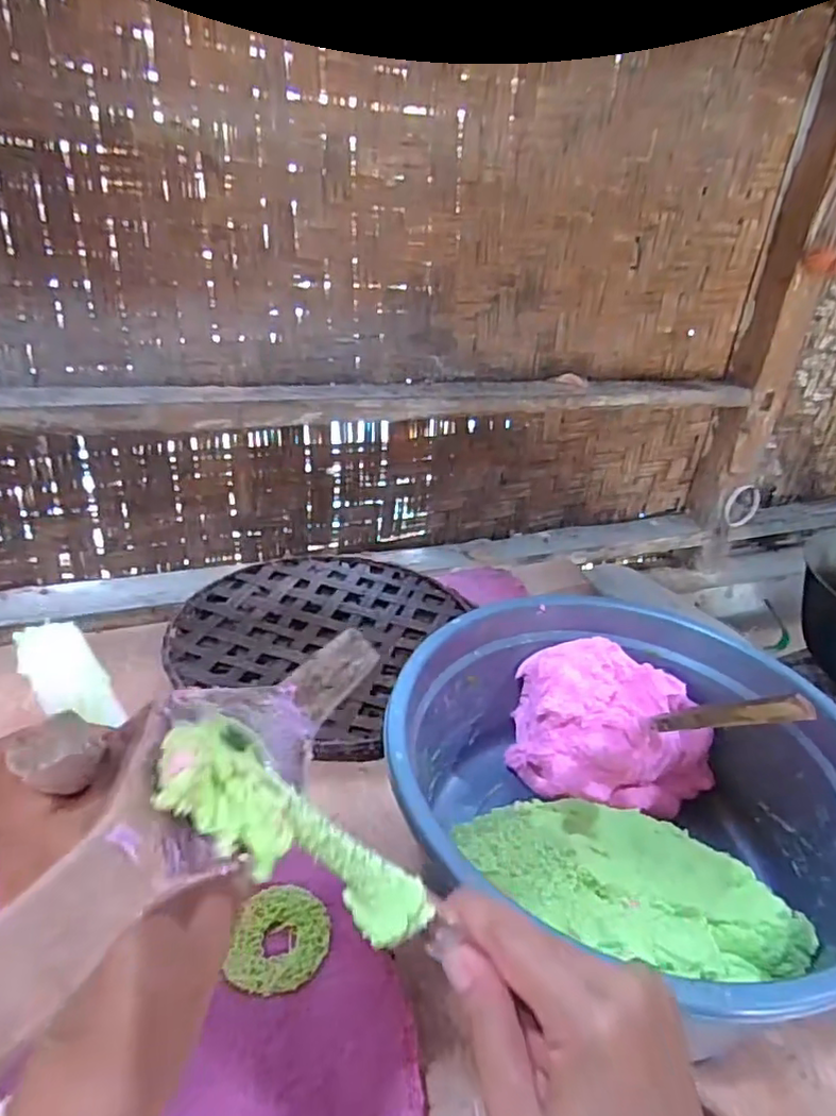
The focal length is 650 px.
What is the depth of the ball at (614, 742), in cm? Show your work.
Endpoints: (507, 749), (710, 748)
Actual size ~ 21.3 cm
Size in pixels = sqrt((710 - 507)**2 + (749 - 748)**2) = 203 px
Depth = focal length * actual size / size in pixels = 650 * 21.3 / 203 = 68.2 cm
